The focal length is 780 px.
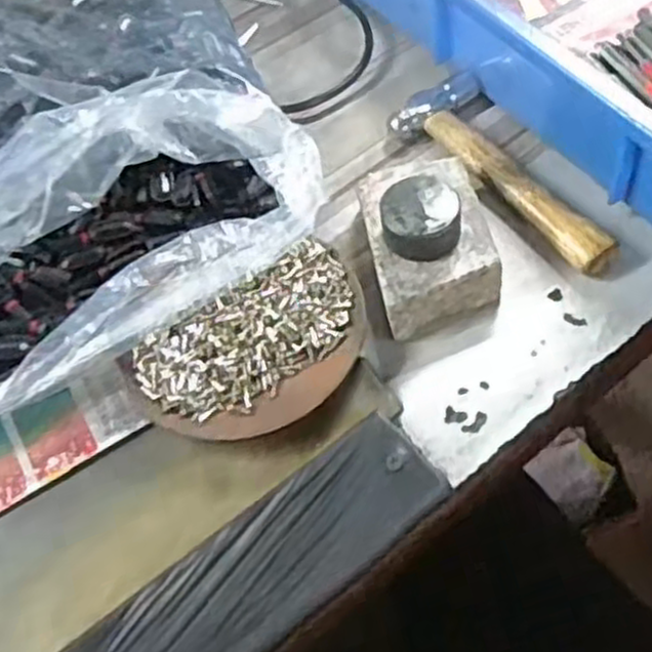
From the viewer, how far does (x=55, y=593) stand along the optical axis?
1.122 feet

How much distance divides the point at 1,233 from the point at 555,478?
740 millimetres

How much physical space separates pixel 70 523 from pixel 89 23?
11.28 inches

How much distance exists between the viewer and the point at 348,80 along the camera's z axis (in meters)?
0.477

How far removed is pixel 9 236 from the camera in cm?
40.6

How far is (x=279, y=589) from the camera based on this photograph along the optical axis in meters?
0.328

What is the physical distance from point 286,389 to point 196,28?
0.236 m

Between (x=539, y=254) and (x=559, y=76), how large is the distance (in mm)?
93

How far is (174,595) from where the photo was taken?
33.0 centimetres

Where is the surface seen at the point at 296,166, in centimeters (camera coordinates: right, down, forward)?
(-1.4, -8.3, 39.5)

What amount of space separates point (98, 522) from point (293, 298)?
0.124 m

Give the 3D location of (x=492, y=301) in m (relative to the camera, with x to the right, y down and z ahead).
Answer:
(0.084, -0.014, 0.387)

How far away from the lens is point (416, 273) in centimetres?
37.1

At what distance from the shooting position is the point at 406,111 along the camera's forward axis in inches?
17.49

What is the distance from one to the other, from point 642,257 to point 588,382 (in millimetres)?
75

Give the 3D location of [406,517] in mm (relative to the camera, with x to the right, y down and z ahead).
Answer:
(34, 74, 336)

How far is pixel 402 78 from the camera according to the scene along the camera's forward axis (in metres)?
0.476

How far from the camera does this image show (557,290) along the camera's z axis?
1.278ft
